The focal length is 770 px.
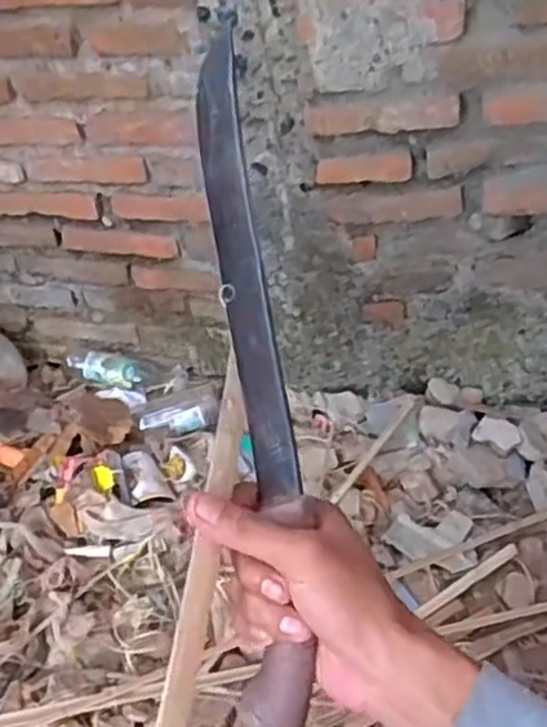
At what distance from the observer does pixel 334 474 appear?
1.286 metres

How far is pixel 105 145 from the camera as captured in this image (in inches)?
49.60

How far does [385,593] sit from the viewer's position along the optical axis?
15.32 inches

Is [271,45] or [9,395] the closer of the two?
[271,45]

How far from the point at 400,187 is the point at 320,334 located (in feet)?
0.980

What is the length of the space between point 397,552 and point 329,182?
589mm

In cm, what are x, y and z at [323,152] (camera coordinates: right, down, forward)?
(7.6, -32.4, 119.4)

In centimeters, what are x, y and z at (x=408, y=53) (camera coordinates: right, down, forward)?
(18.6, -42.8, 107.8)

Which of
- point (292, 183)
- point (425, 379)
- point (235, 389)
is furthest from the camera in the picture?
point (425, 379)

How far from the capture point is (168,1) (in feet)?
3.560

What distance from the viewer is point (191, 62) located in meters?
1.131

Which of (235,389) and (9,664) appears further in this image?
(9,664)

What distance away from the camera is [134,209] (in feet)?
4.339

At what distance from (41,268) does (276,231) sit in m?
0.482

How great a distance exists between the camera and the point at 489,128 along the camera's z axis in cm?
116.9

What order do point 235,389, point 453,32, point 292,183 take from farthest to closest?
1. point 292,183
2. point 453,32
3. point 235,389

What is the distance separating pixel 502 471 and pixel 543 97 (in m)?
0.601

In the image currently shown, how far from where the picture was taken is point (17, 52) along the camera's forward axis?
119.7 centimetres

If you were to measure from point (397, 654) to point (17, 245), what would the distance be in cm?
125.0

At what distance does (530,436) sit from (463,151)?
50.7 cm

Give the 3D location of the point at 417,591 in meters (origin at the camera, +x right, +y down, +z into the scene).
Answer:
(0.218, 0.345, 1.161)

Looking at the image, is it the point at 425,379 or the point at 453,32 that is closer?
the point at 453,32

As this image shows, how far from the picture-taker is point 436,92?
1121mm
